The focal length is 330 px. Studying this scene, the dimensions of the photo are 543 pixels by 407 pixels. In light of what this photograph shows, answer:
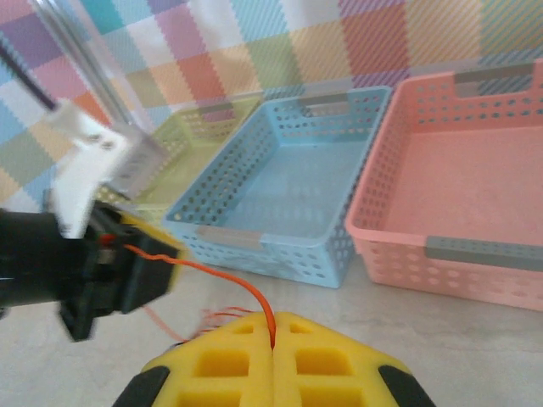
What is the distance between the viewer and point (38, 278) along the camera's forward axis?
186 millimetres

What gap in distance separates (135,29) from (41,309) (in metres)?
0.542

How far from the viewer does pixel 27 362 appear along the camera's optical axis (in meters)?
0.404

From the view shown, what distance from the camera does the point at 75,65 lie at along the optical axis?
30.19 inches

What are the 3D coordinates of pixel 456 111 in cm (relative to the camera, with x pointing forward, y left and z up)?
(43.8, -25.1, 12.3)

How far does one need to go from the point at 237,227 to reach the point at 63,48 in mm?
635

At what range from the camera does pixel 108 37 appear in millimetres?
711

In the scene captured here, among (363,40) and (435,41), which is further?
(363,40)

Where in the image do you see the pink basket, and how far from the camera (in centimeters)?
[407,254], 27.0 centimeters

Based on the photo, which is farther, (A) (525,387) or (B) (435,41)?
(B) (435,41)

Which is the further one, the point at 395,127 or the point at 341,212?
the point at 395,127

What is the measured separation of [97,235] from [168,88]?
61.2cm

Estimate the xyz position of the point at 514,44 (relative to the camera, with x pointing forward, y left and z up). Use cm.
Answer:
(41.6, -31.1, 20.2)

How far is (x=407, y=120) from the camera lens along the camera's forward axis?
462 mm

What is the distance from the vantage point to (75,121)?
7.72 inches

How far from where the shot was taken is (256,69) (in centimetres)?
60.4

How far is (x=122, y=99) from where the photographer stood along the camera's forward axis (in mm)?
830

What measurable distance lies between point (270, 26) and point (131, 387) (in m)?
0.580
